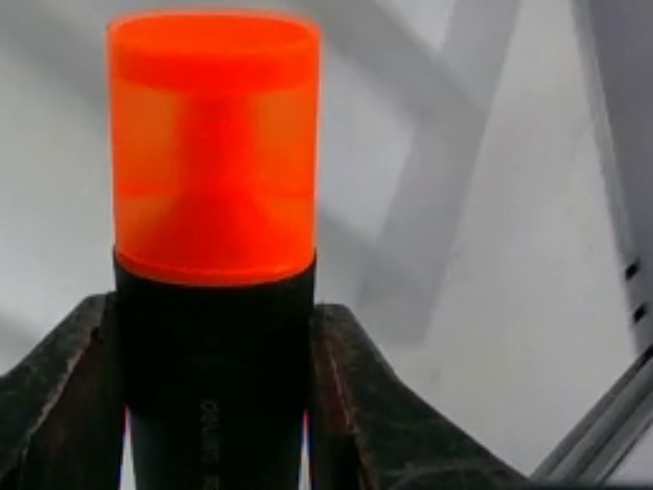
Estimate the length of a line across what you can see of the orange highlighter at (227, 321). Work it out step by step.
Actual span ≈ 2.5 cm
Edge pixels: (119, 321), (310, 321)
Apparent span = 310 - 119 = 191 px
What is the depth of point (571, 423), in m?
0.53
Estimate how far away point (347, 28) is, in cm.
38.8
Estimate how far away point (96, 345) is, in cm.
12.1
